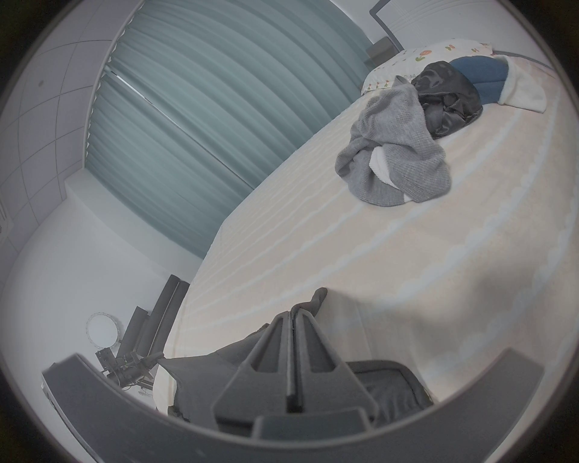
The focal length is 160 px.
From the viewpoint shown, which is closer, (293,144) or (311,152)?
(311,152)

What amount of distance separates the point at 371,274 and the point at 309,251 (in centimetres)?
12.6

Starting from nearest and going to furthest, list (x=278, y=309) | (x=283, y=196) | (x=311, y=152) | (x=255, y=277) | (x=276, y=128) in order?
(x=278, y=309) < (x=255, y=277) < (x=283, y=196) < (x=311, y=152) < (x=276, y=128)

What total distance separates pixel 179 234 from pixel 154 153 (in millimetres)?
1196

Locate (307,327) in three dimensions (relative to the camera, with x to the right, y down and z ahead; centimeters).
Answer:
(1.0, 4.9, 7.2)

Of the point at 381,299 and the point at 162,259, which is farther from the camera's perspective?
the point at 162,259

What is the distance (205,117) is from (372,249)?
161.5cm

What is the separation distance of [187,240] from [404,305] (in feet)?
8.63

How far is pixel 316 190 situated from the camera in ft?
1.31

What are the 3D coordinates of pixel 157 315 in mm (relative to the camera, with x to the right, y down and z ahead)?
(-1666, 1054, 1459)

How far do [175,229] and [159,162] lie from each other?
3.321ft

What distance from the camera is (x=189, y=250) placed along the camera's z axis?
7.610 feet

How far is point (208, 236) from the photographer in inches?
80.77

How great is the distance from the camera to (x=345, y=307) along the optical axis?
16.6 centimetres

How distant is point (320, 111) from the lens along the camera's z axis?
41.80 inches

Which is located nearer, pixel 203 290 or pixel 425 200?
pixel 425 200

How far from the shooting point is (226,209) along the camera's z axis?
1.72 metres

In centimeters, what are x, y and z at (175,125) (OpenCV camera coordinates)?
(-108.5, -102.3, 110.6)

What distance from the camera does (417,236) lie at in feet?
0.48

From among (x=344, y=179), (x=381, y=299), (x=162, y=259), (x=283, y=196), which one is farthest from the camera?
(x=162, y=259)

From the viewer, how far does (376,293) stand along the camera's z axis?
0.15m

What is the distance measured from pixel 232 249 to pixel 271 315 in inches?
18.26

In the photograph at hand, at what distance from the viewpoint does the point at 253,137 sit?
1.21 meters
